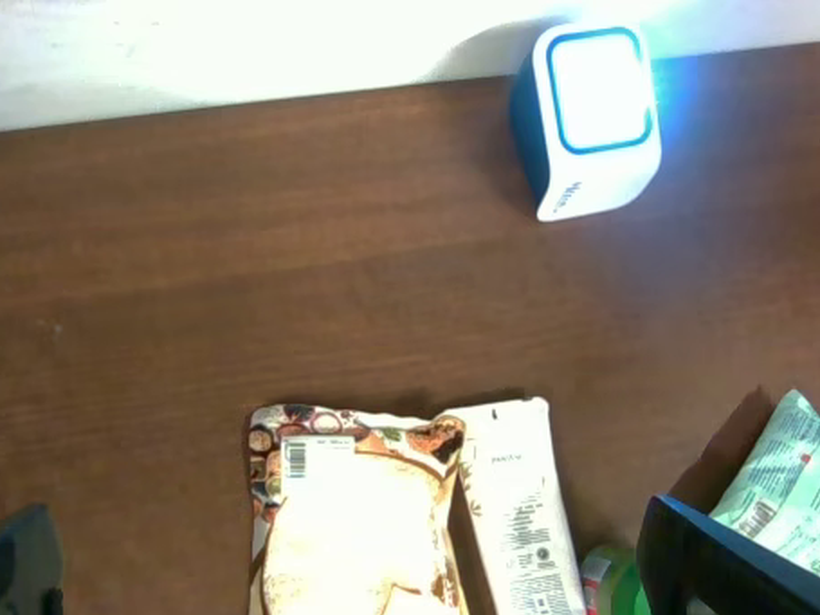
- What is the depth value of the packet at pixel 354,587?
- 37.7 cm
